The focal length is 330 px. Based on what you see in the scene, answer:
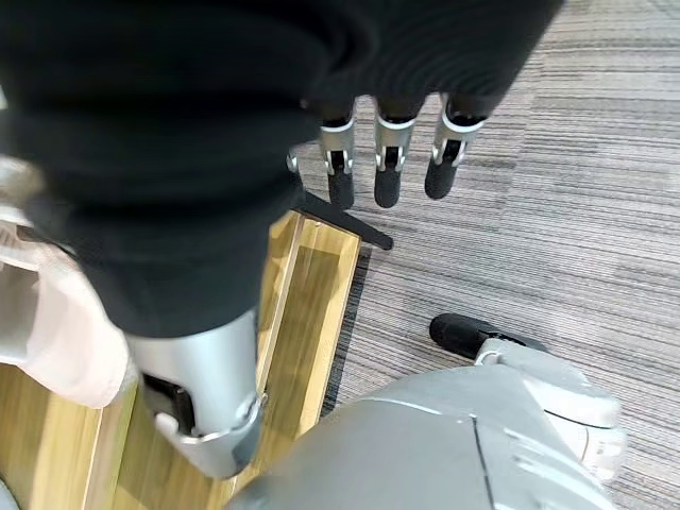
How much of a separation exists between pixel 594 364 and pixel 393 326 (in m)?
0.295

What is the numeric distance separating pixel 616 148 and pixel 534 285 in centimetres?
23.0

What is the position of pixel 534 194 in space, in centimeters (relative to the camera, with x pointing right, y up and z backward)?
(33.0, 12.4, -52.6)

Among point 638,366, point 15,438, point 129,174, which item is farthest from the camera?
point 638,366

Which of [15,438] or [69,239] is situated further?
[15,438]

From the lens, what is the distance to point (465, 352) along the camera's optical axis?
0.529 m

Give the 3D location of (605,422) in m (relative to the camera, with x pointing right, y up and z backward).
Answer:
(0.200, -0.107, -0.238)

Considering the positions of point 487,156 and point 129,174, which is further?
point 487,156

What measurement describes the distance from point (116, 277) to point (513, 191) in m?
0.607

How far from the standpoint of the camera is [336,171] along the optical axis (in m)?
0.153

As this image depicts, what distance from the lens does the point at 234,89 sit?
4.0cm

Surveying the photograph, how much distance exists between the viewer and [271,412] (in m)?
0.576

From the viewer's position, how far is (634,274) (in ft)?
1.541

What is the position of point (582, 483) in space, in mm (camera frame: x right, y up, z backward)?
(71, -58, -91)

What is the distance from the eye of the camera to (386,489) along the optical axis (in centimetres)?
7.4

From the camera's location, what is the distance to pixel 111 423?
0.834 feet

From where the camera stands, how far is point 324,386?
0.555m

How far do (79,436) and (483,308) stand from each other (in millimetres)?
541

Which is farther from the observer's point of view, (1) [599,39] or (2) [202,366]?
(1) [599,39]

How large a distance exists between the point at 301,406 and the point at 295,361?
7.3 cm

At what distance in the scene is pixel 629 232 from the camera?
18.69 inches

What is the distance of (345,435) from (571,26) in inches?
28.32

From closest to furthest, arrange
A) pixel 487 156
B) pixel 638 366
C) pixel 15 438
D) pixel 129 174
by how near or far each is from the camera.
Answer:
pixel 129 174, pixel 15 438, pixel 638 366, pixel 487 156
